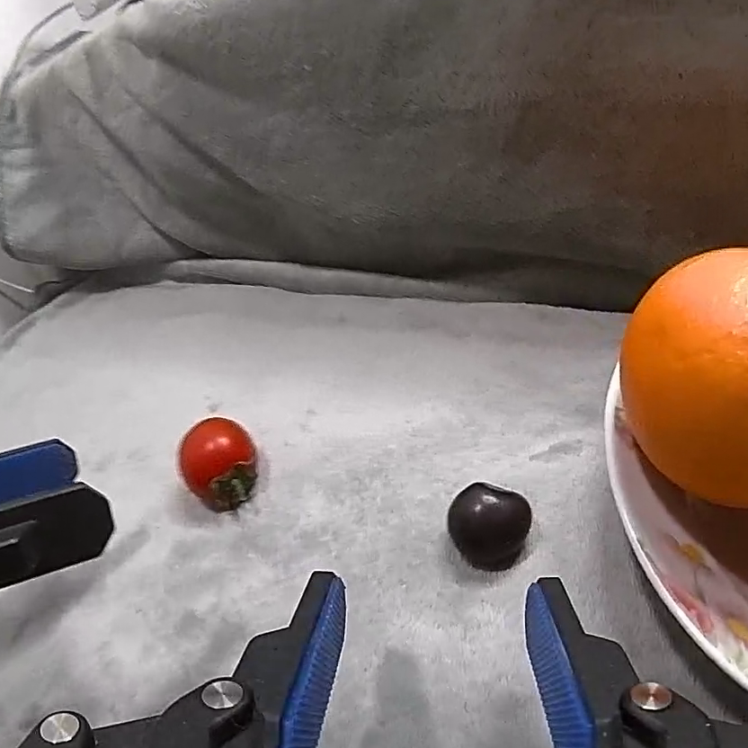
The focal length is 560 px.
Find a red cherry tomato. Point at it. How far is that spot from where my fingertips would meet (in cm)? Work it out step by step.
Where the fingertips would meet: at (433, 602), depth: about 12.9 cm
Red cherry tomato: at (218, 452), depth: about 18.9 cm
Ahead = object depth - fingertip depth = 18.9 - 12.9 = 6.0 cm
Right of the fingertips: about -7.7 cm
Down from the fingertips: about -3.5 cm
Straight-line distance = sqrt(ahead^2 + right^2 + down^2) = sqrt(6.0^2 + (-7.7)^2 + (-3.5)^2) = 10.4 cm
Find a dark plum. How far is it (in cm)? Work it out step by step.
Location: (487, 520)
Edges: (474, 565), (499, 487)
Size in the image = sqrt((499 - 474)^2 + (565 - 487)^2) = 82 px
True size: about 2.4 cm
Distance from the camera = focal length * true size / size in the image = 560 * 2.4 / 82 = 16.4 cm
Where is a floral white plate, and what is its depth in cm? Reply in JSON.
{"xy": [692, 529], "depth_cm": 13.7}
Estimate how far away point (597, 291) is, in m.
0.233
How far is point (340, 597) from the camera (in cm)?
11.9
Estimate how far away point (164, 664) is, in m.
0.159
